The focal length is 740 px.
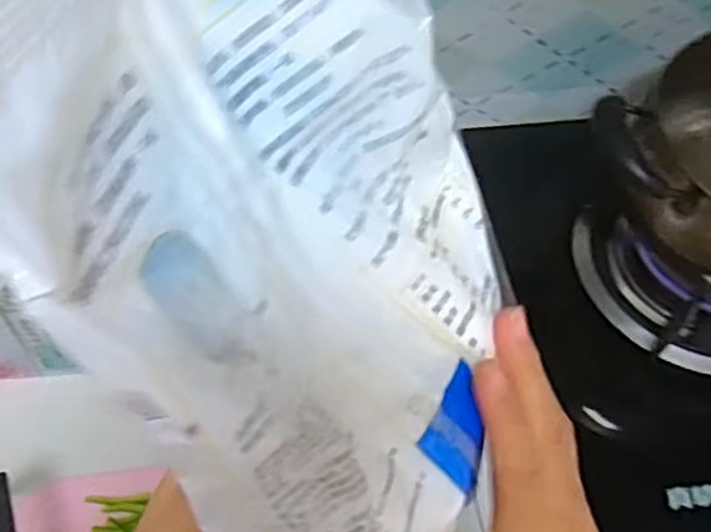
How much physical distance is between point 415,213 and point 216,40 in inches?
4.35

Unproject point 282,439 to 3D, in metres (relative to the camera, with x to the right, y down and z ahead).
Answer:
(-0.022, 0.049, 0.206)

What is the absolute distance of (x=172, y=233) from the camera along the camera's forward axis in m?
0.202

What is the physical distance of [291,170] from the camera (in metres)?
0.267

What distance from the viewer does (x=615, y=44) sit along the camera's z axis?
730 millimetres

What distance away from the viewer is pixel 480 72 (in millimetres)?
726

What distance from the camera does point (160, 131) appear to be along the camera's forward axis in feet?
0.664

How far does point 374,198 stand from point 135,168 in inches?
4.78

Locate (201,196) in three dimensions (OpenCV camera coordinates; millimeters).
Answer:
(-47, -21, 217)

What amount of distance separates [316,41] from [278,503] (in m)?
0.154

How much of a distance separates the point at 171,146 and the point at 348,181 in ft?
0.302

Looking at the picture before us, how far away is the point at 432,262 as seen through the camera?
29.7 centimetres

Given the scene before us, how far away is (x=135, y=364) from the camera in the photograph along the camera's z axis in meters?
0.161

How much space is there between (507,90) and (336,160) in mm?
515

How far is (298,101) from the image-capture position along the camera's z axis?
0.261 meters

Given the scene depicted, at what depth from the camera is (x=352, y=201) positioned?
0.920 feet

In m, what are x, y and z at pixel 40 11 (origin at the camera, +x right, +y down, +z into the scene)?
(-0.066, -0.053, 0.146)
